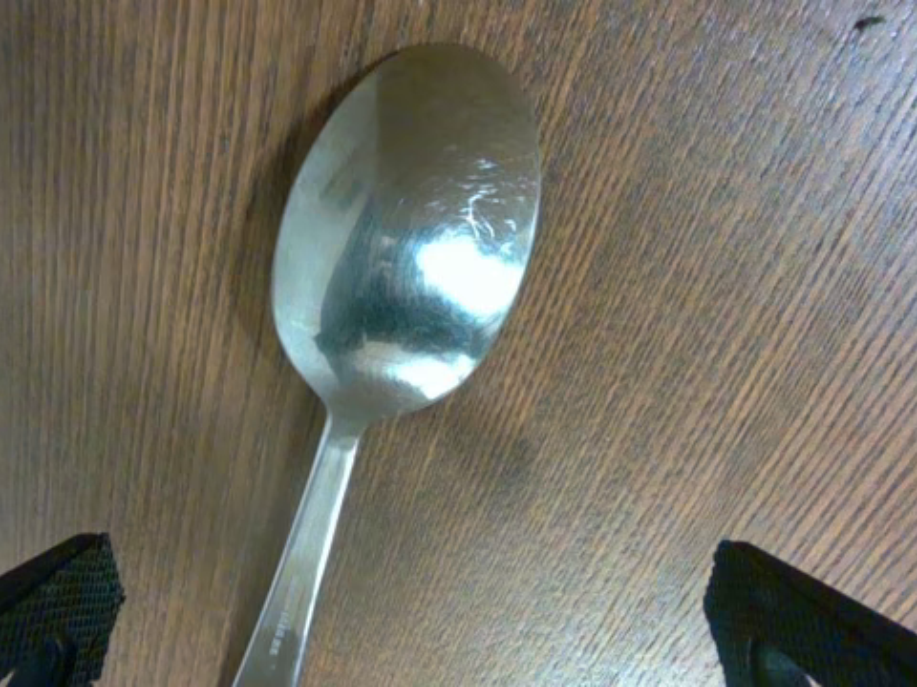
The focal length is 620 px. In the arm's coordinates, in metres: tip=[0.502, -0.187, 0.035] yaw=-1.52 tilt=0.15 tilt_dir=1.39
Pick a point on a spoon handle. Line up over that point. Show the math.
Spoon handle: at (270, 649)
Going straight down, the gripper lands at: (436, 433)
Offset right in the image ≈ -0.041 m
Offset up in the image ≈ -0.067 m
Image right, in the arm's axes = (cos(yaw), sin(yaw)) = (cos(-1.52), sin(-1.52)) = (0.051, -0.999)
Image up, in the arm's axes = (-sin(yaw), cos(yaw)) = (0.999, 0.051)
Move = offset right · image right + offset up · image up = -0.041 · (0.051, -0.999) + (-0.067) · (0.999, 0.051) = (-0.069, 0.038) m
New position = tip + move = (0.502, -0.187) + (-0.069, 0.038) = (0.433, -0.149) m
Length of the move = √((-0.069)² + 0.038²) = 0.079 m
Lined up before moving (within 0.02 m)? 0.079 ≥ 0.02, so no
